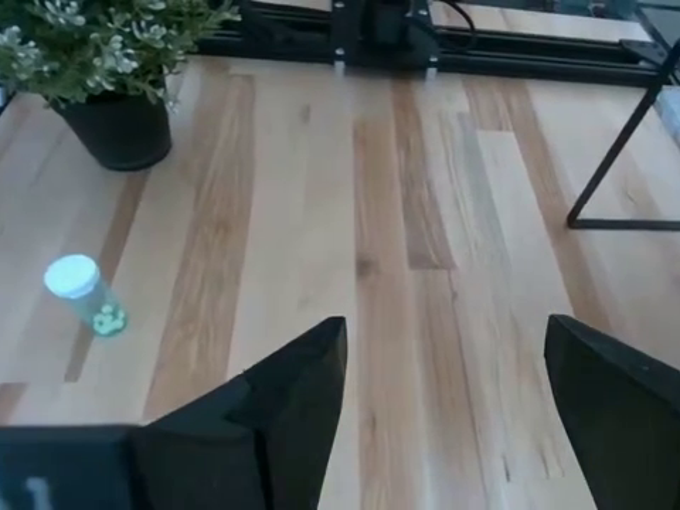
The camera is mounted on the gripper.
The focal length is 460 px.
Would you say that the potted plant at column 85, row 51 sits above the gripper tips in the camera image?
yes
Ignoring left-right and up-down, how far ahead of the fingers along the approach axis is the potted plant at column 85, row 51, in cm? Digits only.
20.3
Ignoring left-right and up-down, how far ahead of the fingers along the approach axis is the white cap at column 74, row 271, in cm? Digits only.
15.0
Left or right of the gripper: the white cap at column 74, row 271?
left
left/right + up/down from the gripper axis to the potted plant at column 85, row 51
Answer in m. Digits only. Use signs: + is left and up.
(+0.203, +0.076)
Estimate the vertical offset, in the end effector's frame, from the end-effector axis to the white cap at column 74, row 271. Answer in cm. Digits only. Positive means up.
-4.5
